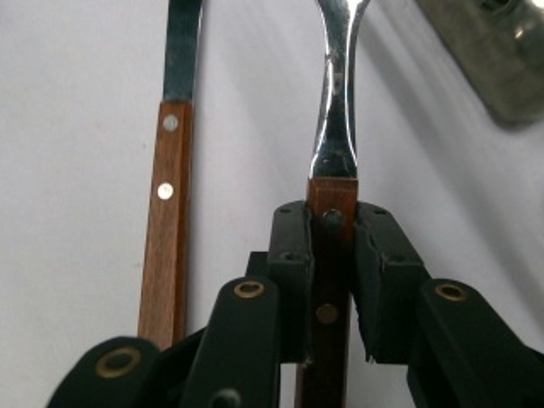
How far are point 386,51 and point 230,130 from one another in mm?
73

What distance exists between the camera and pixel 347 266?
87 millimetres

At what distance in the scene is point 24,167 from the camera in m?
0.157

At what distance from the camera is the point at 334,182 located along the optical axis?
8.5 centimetres

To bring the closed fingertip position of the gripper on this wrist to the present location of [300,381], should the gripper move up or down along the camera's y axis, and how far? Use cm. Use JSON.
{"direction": "down", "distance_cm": 3.8}

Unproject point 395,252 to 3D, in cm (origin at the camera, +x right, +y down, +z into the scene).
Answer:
(2.4, 1.0, 7.2)

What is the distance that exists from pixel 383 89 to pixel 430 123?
0.024 meters

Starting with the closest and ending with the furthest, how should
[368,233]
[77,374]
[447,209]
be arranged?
[77,374] → [368,233] → [447,209]

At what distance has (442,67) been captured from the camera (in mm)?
148

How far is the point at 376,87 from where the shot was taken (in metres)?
0.150

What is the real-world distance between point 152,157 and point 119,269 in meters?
0.046

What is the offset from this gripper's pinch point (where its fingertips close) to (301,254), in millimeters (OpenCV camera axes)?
(-9, 4, -38)

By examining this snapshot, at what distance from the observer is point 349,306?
89 mm

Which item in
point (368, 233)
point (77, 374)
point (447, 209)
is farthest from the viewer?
point (447, 209)

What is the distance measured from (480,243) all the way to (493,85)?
0.059 m

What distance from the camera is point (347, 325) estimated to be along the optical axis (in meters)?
0.089

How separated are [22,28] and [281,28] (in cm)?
11.4

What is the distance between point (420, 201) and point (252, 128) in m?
0.073

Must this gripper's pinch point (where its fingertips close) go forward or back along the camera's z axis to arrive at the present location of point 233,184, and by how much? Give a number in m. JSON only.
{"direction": "forward", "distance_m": 0.037}

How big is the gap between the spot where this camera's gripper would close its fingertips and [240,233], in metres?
0.043

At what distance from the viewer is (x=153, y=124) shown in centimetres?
15.5

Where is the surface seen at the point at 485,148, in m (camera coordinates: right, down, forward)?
(0.085, -0.022, 0.142)

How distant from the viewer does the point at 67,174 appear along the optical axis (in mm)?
155

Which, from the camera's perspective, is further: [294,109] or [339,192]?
[294,109]

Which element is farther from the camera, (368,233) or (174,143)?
(174,143)

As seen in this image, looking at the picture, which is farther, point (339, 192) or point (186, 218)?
point (186, 218)

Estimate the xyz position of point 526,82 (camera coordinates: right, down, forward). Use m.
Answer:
(0.085, -0.041, 0.118)
